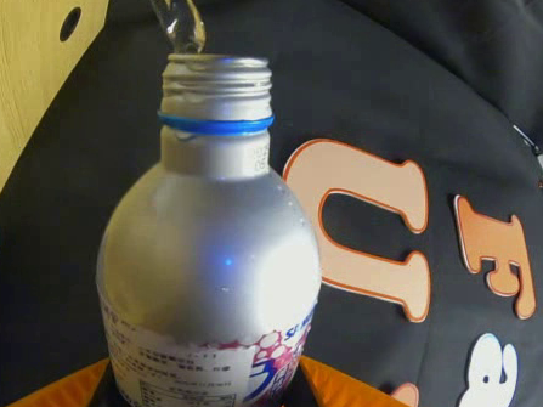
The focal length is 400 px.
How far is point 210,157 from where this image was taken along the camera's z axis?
3.36 inches

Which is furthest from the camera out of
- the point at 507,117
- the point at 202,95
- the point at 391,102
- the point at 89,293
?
the point at 507,117

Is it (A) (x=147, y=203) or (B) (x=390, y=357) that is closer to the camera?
(A) (x=147, y=203)

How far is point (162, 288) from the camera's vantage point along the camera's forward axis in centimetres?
8.2

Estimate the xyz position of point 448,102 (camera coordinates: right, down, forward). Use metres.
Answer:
(0.446, -0.268, 0.865)

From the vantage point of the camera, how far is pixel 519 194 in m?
0.916

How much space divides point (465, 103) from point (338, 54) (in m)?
0.428

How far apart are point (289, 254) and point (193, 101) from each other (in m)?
0.045

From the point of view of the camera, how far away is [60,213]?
43.1 centimetres

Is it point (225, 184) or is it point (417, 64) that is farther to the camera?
point (417, 64)

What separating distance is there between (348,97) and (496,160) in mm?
506

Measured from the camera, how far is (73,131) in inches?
18.95

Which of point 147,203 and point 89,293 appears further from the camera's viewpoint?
point 89,293

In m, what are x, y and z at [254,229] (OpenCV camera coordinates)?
(-0.004, 0.006, 0.086)

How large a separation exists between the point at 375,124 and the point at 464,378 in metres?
0.559

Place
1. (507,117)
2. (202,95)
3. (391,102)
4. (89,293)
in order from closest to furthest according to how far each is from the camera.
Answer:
1. (202,95)
2. (89,293)
3. (391,102)
4. (507,117)

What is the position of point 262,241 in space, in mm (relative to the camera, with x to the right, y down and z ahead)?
(-2, 9, 87)

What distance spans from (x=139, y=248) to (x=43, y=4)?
1.400ft

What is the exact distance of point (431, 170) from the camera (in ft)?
2.412

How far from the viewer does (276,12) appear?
69.1 cm

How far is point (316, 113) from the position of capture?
64.4cm

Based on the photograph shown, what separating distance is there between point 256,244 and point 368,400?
0.072 metres

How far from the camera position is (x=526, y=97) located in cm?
98.2
